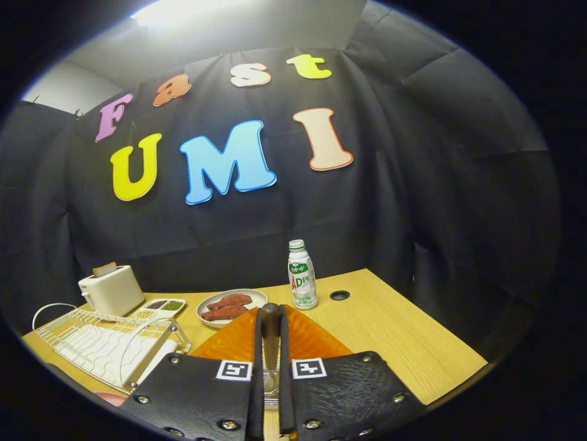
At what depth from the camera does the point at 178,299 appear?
1.680 feet

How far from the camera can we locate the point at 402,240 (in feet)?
2.168

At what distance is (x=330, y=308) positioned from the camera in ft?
1.379

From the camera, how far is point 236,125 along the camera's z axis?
2.070 feet

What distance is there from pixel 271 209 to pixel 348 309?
0.407 metres

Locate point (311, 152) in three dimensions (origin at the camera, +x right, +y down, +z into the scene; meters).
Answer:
(0.065, -0.260, 0.638)

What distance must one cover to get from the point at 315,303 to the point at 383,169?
558 mm

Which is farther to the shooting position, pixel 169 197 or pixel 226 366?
pixel 169 197

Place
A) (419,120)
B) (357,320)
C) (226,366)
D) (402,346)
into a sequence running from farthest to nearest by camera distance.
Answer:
(419,120) → (357,320) → (402,346) → (226,366)

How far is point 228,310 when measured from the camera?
433mm

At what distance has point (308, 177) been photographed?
637 millimetres

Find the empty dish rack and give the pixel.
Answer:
[106,343]

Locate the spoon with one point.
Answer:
(271,343)

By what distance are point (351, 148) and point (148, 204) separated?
782mm

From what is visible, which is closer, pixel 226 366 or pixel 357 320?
pixel 226 366

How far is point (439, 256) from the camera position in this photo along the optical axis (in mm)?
539

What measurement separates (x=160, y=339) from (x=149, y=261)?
52.0 centimetres

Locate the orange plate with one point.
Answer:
(314, 340)

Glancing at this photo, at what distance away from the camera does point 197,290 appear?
2.071 ft

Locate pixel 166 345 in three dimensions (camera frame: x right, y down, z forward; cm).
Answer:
(-24.8, 29.2, 26.6)
